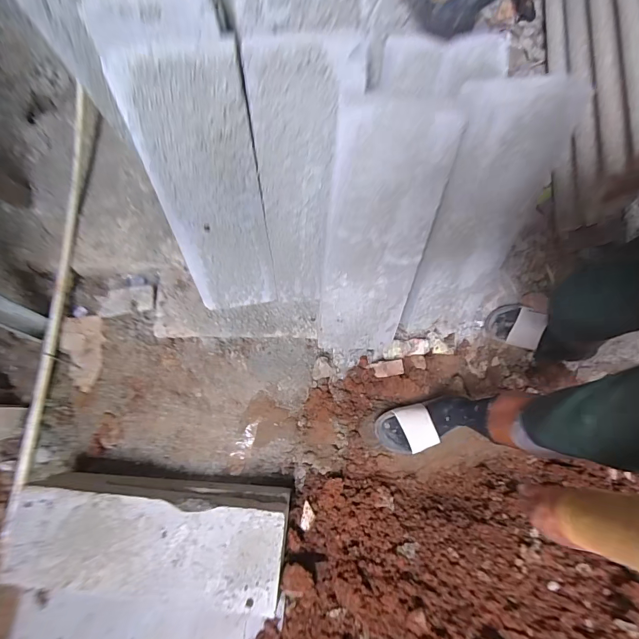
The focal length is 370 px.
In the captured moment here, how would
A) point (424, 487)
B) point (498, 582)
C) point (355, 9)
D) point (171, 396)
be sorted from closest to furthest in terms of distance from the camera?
point (355, 9), point (498, 582), point (424, 487), point (171, 396)

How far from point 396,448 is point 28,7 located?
42.99 inches

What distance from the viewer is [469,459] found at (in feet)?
3.008

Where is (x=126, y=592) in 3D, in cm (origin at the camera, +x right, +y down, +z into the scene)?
(-39.7, 56.0, 75.9)

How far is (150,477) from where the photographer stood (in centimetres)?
94.0

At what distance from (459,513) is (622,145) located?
97.3 cm

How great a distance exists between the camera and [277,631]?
0.783 meters

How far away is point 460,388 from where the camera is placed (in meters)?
0.982

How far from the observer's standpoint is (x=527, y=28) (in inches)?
48.28

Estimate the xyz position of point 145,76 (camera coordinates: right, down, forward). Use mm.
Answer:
(-265, -370, 562)

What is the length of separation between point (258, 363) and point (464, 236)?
0.608 m

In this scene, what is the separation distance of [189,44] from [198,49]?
0.016 meters

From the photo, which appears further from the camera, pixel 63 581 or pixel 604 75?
pixel 604 75

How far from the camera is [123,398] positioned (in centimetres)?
101.9

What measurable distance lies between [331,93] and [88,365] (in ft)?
3.112

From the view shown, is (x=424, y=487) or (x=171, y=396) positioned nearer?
(x=424, y=487)

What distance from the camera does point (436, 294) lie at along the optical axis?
90.2 cm

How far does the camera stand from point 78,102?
1107 mm

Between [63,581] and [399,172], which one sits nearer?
[399,172]

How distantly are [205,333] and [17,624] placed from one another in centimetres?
74.6

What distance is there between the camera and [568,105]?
600 mm

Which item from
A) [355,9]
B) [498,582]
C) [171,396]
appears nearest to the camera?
[355,9]

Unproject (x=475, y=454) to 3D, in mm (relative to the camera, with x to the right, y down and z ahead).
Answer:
(389, 336, 921)
